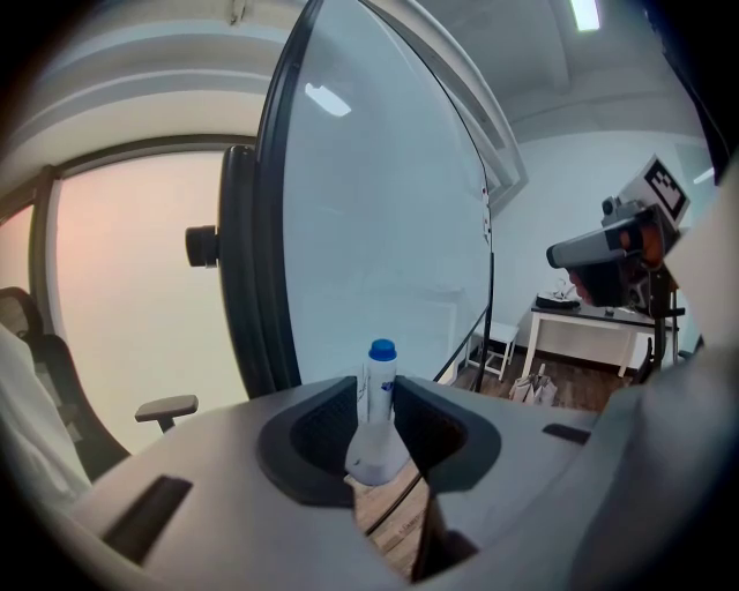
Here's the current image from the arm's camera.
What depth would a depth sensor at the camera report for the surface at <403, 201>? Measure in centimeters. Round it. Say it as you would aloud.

twenty-one centimetres

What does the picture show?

A fisheye view from a gripper shows a white bottle with a blue cap between its black fingers, in a room with a large whiteboard-like panel, an office chair and a table in the background.

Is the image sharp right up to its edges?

No, edges are blurry and dark

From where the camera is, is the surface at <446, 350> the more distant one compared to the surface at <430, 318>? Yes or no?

yes

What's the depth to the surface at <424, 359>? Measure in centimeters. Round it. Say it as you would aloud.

twenty-nine centimetres

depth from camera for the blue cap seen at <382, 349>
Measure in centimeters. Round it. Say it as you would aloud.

ten centimetres

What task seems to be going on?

Gripping or reaching for a bottle

